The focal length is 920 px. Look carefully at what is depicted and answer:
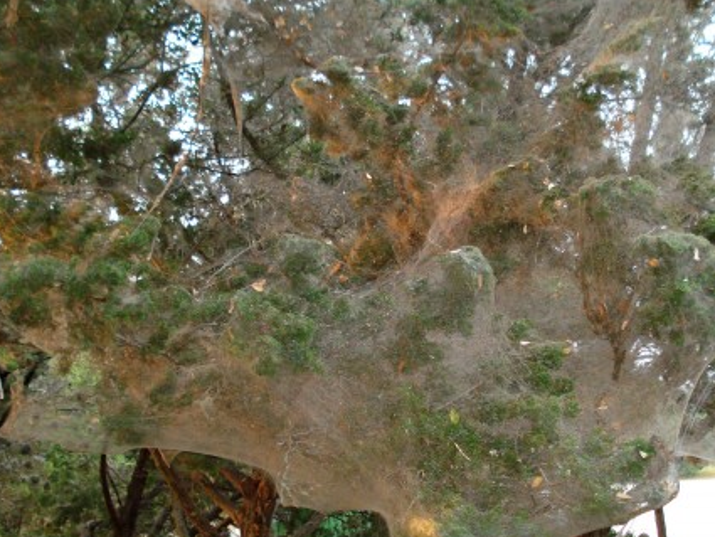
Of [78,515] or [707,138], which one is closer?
[707,138]

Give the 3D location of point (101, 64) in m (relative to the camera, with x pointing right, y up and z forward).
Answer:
(-1.44, 1.14, 5.27)

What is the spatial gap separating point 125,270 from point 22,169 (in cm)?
166

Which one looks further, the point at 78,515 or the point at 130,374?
the point at 78,515

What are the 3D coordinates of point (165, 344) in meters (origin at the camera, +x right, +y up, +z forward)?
(-0.86, -0.34, 4.19)

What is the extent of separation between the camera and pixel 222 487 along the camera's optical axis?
8.86 m

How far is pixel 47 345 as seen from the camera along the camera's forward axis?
431 cm

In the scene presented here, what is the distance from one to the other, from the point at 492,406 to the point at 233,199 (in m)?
2.70

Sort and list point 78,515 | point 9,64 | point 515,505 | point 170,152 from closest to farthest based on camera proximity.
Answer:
point 515,505 → point 9,64 → point 170,152 → point 78,515

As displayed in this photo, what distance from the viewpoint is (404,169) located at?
488cm

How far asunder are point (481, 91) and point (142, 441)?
258 cm

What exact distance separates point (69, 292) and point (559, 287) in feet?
8.21

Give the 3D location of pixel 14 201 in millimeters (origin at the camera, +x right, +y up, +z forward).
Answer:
(-1675, 328, 4575)

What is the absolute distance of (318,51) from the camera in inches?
227

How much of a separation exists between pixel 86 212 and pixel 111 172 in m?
0.78

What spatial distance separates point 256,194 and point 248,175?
0.20 metres

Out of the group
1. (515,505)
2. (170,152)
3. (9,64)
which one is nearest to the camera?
(515,505)

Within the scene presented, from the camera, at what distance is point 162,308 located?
13.6 ft

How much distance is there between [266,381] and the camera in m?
4.22

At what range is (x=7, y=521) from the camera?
14.8 m

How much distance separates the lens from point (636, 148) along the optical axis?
5.18 meters

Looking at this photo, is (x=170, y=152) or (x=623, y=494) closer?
(x=623, y=494)

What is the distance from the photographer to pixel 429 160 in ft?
16.1
